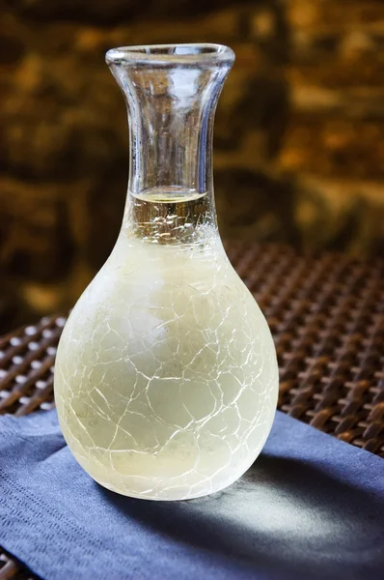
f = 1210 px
camera-to-spot at <147, 367> distance	45.6 cm.
closest to lens, the glass carafe at <167, 307> or the spot at <321, 401>	The glass carafe at <167, 307>.
distant one of the spot at <42, 435>, the spot at <157, 90>	The spot at <42, 435>.
